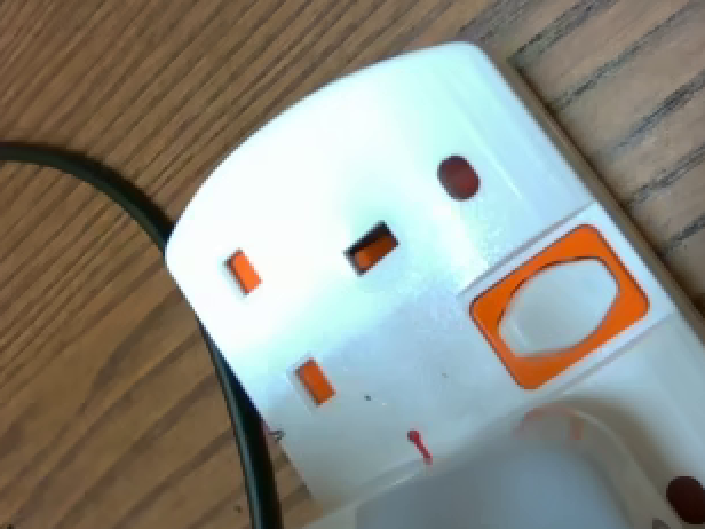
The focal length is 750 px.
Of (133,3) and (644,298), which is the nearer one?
(644,298)

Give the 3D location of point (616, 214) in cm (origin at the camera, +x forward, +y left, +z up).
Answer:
(11.0, -3.9, 0.7)

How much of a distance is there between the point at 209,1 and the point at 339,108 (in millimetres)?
58

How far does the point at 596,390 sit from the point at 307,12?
0.089 metres

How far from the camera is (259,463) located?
0.157 meters

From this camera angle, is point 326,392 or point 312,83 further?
point 312,83

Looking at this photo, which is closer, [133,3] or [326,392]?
[326,392]

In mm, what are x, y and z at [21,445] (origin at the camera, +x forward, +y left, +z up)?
(194, 87, -48)

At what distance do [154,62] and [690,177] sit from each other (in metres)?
0.110

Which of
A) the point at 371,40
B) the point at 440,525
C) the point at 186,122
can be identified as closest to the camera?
the point at 440,525

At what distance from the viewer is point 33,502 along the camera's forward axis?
7.66 inches

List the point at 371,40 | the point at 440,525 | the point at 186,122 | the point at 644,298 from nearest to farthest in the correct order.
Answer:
the point at 440,525 < the point at 644,298 < the point at 371,40 < the point at 186,122

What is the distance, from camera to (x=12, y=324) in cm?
19.1

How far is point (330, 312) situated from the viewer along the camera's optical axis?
4.62 inches

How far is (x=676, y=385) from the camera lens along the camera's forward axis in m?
0.099

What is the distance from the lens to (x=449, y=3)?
131mm

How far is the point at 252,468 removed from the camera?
6.15 inches

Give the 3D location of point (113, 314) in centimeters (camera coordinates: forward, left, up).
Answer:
(17.5, 5.6, -1.2)

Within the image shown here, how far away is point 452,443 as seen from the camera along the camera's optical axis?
10.9cm

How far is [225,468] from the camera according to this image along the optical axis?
164mm

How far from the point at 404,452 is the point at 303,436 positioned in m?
0.019

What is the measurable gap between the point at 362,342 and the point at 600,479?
46mm

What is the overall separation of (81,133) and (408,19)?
0.083 metres
